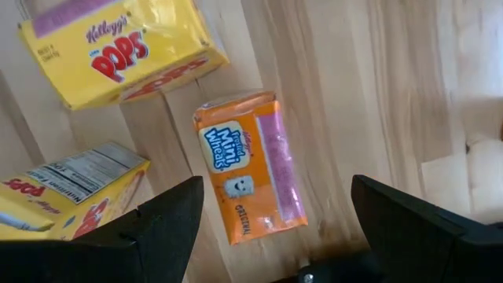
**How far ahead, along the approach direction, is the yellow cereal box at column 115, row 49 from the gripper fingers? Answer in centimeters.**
1.6

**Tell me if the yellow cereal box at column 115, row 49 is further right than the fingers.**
no

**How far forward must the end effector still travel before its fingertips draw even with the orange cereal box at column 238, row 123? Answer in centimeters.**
1.5

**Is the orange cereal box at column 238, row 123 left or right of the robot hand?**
left

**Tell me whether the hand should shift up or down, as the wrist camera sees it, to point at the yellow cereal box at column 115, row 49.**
up

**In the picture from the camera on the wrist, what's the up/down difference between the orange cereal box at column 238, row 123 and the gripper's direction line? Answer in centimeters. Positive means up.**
2.3

